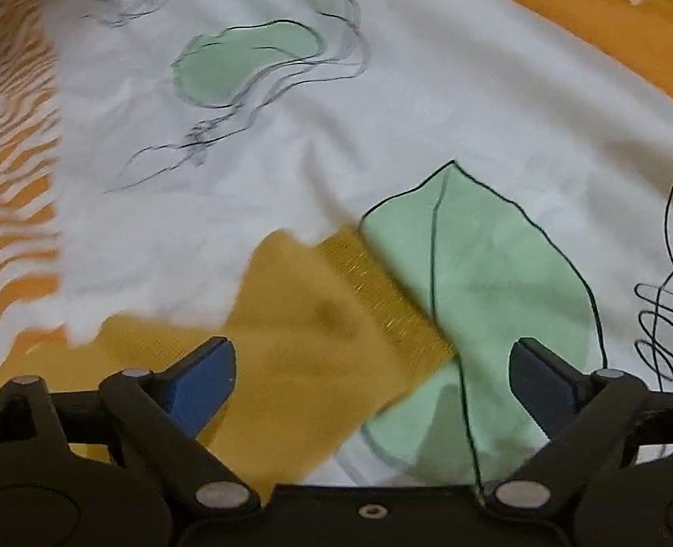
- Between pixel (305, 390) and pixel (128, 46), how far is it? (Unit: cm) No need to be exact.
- 38 cm.
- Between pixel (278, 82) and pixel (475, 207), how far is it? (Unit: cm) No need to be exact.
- 16 cm.
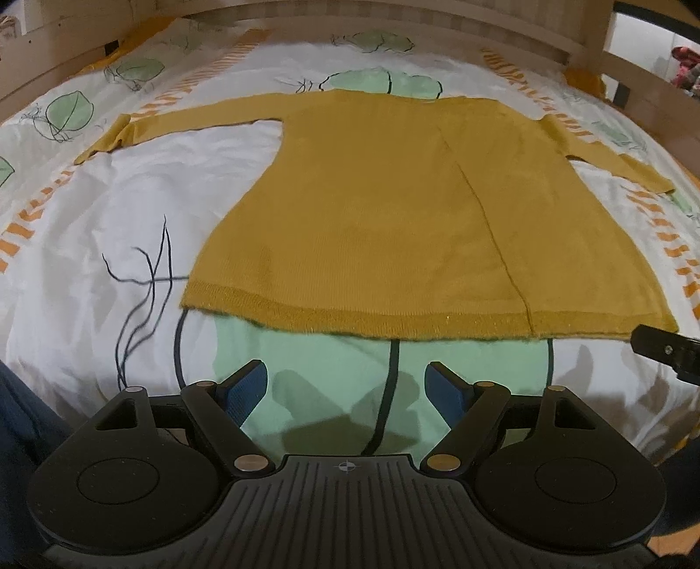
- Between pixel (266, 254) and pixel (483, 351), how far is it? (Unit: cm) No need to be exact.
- 14 cm.
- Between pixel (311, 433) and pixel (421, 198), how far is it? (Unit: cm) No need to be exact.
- 20 cm.
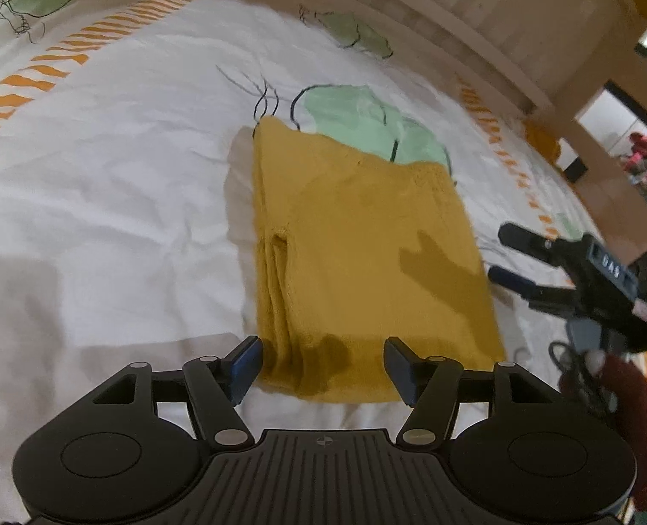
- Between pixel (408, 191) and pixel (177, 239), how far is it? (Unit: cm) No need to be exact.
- 18 cm.
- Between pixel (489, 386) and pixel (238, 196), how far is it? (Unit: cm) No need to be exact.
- 19 cm.
